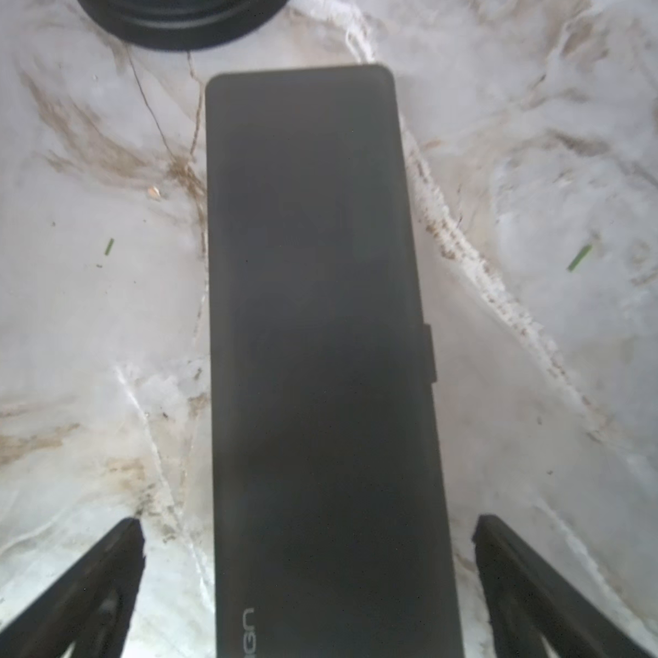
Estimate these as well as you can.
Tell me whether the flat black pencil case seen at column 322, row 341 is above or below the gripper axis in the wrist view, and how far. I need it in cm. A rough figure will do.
Around 3 centimeters up, I think.

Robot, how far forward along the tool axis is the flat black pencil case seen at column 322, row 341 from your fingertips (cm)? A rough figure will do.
About 4 centimeters.

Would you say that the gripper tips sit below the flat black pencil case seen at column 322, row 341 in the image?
Yes.

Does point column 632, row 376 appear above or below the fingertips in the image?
Point column 632, row 376 appears above the fingertips in the image.

